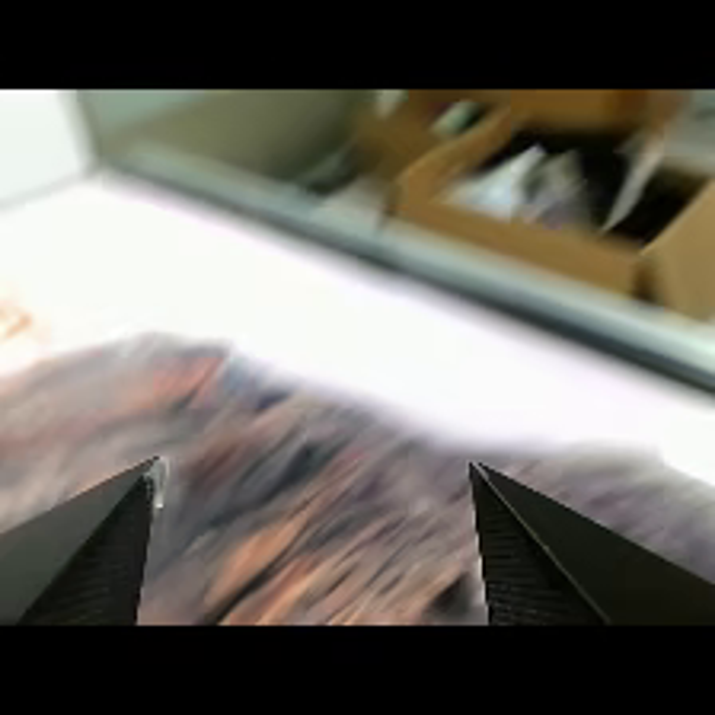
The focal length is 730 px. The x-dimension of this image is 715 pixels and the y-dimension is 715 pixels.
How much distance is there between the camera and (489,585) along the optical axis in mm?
174

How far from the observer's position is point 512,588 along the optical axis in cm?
16.2
